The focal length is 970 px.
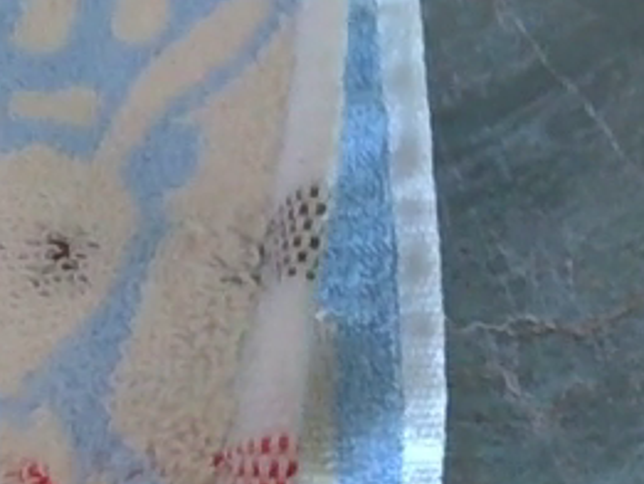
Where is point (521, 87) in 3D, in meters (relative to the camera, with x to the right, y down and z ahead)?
(0.027, -0.021, 0.142)

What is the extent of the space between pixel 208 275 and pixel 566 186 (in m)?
0.057

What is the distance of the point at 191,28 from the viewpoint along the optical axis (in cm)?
12.1

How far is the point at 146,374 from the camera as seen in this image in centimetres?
10.9

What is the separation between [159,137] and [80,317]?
24mm

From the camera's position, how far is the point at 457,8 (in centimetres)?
14.2

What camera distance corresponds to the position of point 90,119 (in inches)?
4.88

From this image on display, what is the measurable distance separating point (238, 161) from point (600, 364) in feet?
0.209

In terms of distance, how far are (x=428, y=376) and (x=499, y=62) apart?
0.046 meters

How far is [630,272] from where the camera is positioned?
0.467 ft

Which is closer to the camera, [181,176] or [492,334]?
[181,176]

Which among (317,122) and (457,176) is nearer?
(317,122)

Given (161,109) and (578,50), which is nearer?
(161,109)

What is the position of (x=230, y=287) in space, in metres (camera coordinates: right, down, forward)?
(-0.011, 0.005, 0.111)

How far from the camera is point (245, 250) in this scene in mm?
112

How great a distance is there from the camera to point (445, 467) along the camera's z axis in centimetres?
14.8

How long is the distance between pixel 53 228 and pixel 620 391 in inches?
3.28

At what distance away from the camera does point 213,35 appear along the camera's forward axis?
4.70 inches

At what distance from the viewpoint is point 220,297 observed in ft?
0.364

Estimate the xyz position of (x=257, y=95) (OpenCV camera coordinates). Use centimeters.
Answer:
(-0.8, -1.7, 11.5)

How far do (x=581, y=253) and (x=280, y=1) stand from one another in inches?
2.25
